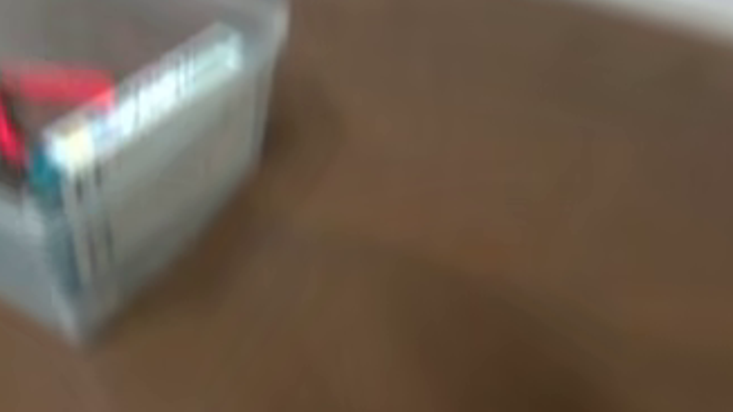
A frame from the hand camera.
The distance between the camera and the spot at pixel (x=628, y=264) comes out to 42cm.
Depth comparison of the spot at pixel (x=127, y=293) and the spot at pixel (x=731, y=271): the farther is the spot at pixel (x=731, y=271).
Seen from the camera, the spot at pixel (x=572, y=167) lies at a depth of 47cm.
From the viewpoint of this photo, the spot at pixel (x=21, y=28) is 49cm away.
Depth-wise, of the spot at pixel (x=268, y=307) and the spot at pixel (x=95, y=230), the nearer is the spot at pixel (x=95, y=230).
Taking depth into account, the spot at pixel (x=731, y=271) and the spot at pixel (x=572, y=167) are 11cm apart.
distance from the spot at pixel (x=95, y=230) to the spot at pixel (x=628, y=264) is roughly 29cm
Taking depth into account, the spot at pixel (x=127, y=293) and the spot at pixel (x=21, y=28) are 24cm apart.
